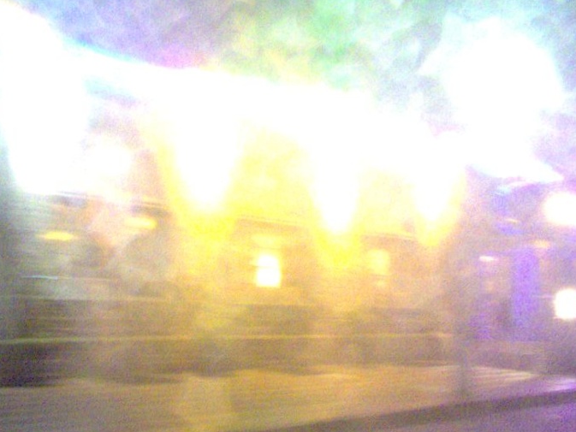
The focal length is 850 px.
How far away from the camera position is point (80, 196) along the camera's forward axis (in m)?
12.6

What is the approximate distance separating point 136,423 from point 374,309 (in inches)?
415

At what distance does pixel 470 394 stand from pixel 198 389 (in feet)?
14.2

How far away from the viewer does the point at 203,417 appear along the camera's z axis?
9.35m

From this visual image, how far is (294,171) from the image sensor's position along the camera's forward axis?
16965 millimetres

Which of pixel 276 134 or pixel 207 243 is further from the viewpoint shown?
pixel 276 134

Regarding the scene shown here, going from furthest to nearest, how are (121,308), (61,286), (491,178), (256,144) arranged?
(491,178)
(256,144)
(121,308)
(61,286)

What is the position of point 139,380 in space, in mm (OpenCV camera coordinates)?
(-2123, 2292, 12181)

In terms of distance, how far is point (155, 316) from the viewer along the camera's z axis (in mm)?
13485

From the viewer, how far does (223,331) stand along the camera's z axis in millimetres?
13967

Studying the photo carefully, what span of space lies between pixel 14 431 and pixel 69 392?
2999 mm

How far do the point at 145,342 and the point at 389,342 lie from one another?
23.6 feet

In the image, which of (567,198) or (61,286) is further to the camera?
(567,198)

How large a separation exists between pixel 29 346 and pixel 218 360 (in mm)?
3589

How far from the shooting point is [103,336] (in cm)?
1253

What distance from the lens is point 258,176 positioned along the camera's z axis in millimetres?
16365

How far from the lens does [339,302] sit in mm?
17540

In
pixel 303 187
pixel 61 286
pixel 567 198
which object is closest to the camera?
pixel 61 286

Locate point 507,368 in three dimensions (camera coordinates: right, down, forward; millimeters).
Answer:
(4304, 3000, 18305)

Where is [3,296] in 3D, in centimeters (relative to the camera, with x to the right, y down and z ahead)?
(-371, 98, 1073)

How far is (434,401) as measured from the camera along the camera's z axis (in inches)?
486

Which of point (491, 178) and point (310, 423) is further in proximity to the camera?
point (491, 178)

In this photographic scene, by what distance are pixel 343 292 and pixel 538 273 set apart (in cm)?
805
